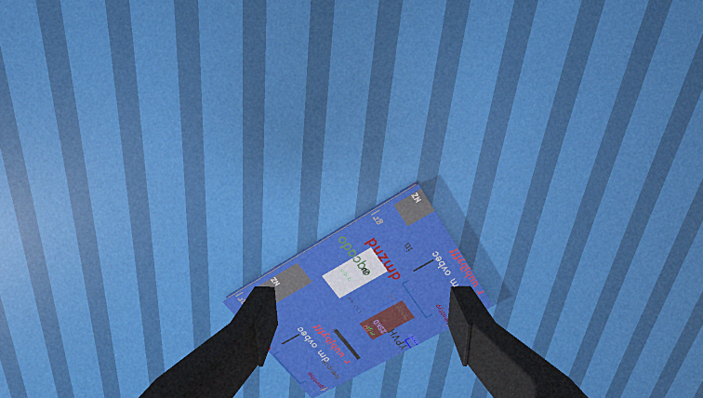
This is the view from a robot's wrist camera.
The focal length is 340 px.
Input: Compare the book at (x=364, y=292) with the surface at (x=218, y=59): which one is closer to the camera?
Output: The surface at (x=218, y=59)
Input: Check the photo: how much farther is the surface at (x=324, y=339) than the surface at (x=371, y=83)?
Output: Approximately 7.5 centimeters
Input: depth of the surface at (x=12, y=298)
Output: Approximately 34.8 centimeters
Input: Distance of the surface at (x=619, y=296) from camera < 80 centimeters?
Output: Yes
